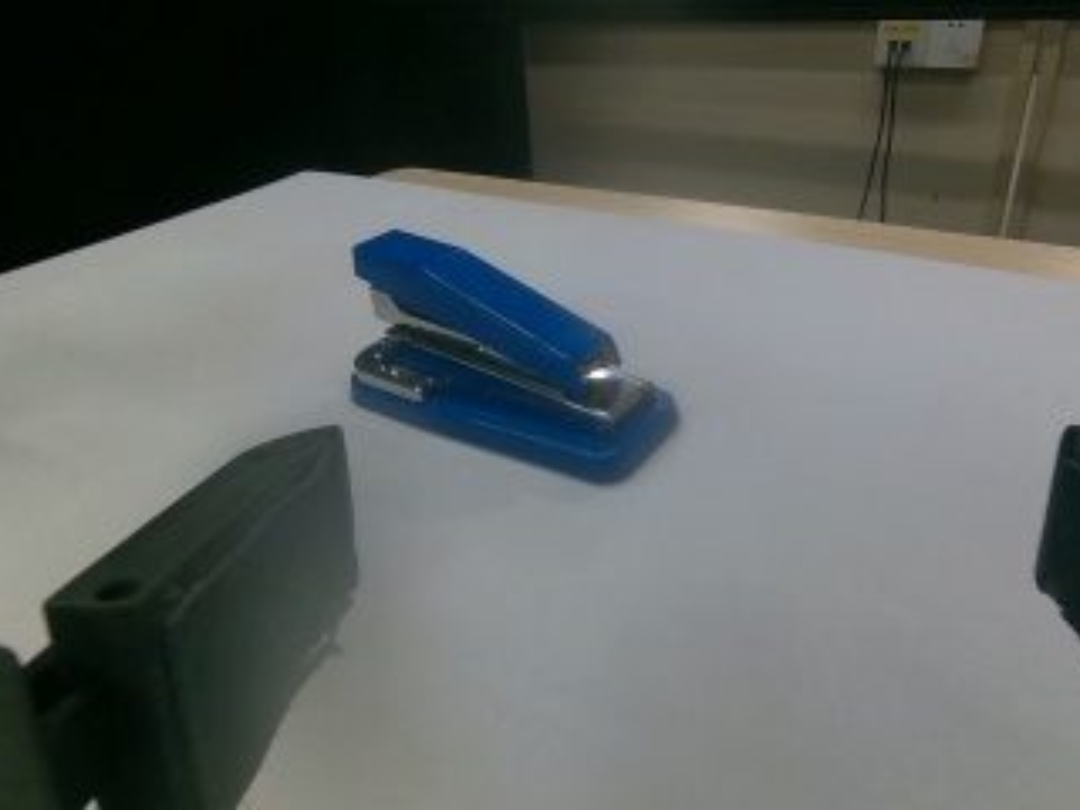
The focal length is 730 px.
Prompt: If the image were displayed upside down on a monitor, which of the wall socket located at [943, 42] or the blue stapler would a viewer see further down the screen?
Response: the wall socket

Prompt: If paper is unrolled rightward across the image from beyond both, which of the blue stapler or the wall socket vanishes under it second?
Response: the wall socket

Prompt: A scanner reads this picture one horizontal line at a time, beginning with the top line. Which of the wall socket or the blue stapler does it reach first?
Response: the wall socket

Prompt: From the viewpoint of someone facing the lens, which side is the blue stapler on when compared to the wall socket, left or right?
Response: right

